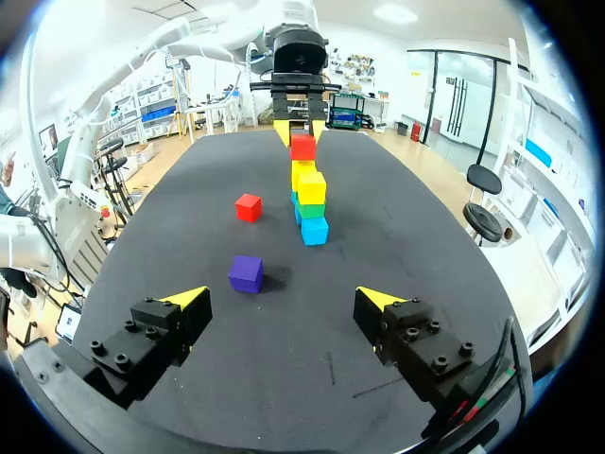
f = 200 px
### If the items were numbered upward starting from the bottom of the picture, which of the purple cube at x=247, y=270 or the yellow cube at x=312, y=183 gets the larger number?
The yellow cube.

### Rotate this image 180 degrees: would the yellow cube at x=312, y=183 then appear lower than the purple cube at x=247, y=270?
Yes.

